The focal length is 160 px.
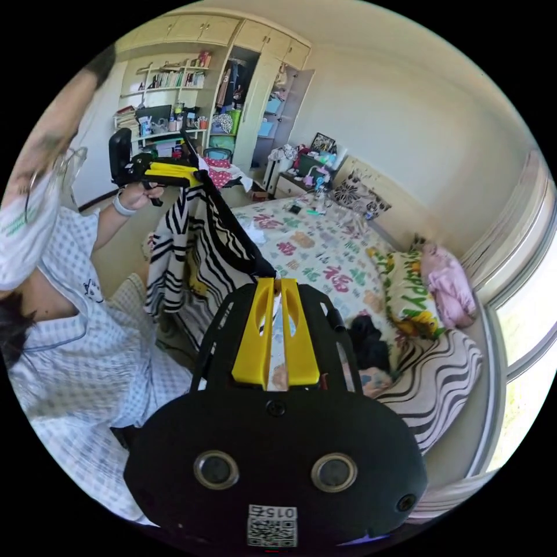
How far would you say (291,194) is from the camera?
1.860 meters

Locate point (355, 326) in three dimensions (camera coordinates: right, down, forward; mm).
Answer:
(391, 224, 773)

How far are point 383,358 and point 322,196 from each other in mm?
1607

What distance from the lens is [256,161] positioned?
246.1 cm

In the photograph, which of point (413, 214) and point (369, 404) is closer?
point (369, 404)

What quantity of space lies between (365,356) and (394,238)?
5.415ft

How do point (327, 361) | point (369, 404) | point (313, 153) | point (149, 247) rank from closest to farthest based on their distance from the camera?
point (369, 404), point (327, 361), point (149, 247), point (313, 153)

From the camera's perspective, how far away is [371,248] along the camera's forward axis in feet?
4.355

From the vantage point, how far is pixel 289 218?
124.9 centimetres

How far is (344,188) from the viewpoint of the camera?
1.569 m

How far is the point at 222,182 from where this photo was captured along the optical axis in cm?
115.9

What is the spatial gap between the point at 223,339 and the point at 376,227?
2105 millimetres

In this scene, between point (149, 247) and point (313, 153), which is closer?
point (149, 247)

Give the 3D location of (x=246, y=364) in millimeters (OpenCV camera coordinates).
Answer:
(-14, 35, 63)

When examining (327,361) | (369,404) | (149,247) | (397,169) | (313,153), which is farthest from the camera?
(313,153)

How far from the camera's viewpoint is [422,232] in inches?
53.74

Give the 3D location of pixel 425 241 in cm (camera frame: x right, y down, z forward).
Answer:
(152.4, -43.2, 128.0)

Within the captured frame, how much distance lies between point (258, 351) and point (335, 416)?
4.1 centimetres

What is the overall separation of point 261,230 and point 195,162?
783 millimetres

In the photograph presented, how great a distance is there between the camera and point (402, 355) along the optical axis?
763 millimetres

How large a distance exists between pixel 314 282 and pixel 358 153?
1881 millimetres

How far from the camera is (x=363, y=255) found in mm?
1244

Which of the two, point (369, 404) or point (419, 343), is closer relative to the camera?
point (369, 404)
